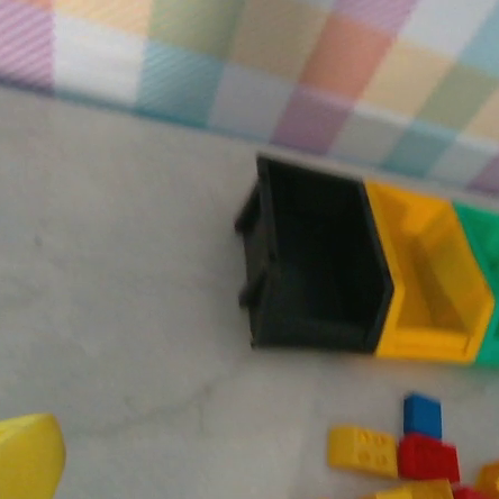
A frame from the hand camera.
Input: What's the image-vertical offset of the yellow lego at pixel (355, 448) from the gripper's line in the wrist camera in centimetres?
Output: down 21.4 centimeters
Input: What's the sideways correction so the jaws line up with the blue brick at pixel (423, 410) in centimetres?
Output: right 13.3 centimeters
Input: Question for the scene: gripper goes 60 centimeters ahead in its facing direction — is the black bin at pixel (317, 291) still beyond it?
Output: nope
Input: In this picture, the yellow bin at pixel (439, 311) is left of the gripper or right?
Output: right
Input: Lateral shift needed to align the end effector with the yellow lego at pixel (355, 448) in centimetres?
Output: right 6.1 centimeters
